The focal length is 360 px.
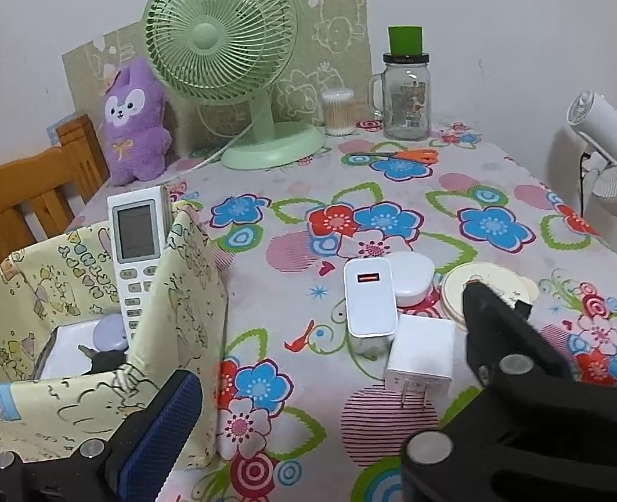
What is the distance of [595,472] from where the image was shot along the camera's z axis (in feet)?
0.114

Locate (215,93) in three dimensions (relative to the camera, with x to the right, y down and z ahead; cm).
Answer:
(-12.9, -21.4, 44.0)

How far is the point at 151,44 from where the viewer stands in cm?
39.6

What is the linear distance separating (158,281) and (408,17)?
2.090 feet

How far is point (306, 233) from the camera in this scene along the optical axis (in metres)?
0.360

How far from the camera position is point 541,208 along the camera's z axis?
34.4 centimetres

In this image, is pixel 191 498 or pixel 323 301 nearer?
pixel 191 498

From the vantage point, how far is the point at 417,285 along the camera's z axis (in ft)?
0.835

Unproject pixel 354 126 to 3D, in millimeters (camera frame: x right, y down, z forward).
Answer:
(79, -221, 603)

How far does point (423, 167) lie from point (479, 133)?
192 mm

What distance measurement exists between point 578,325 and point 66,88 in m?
0.881

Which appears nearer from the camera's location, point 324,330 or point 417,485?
point 417,485

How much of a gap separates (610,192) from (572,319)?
54.8 cm

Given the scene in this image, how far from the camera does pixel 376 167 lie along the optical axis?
46.8cm

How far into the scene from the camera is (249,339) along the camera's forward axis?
0.258 m

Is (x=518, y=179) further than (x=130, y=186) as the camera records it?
No

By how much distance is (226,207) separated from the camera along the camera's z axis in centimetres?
43.8

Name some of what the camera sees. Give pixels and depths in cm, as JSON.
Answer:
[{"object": "round white case", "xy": [414, 275], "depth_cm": 26.3}, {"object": "white remote", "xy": [136, 246], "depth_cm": 22.4}, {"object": "purple plush", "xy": [136, 124], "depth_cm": 53.5}, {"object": "orange port", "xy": [368, 278], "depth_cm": 20.2}, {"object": "yellow fabric box", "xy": [185, 310], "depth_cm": 18.8}, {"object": "white cube plug", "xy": [420, 348], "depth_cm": 20.1}]
